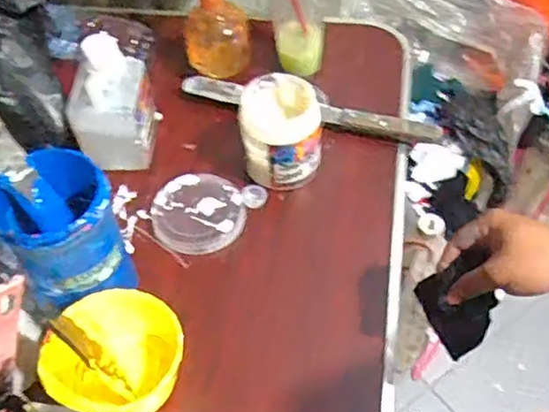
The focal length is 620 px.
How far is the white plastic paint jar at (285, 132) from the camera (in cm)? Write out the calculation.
Opposite edges: (280, 73), (280, 191)
Real size ~ 12.9 cm
Size in the image = 191 - 73 = 118 px
Depth = focal length * real size / size in the image = 620 * 12.9 / 118 = 67.8 cm
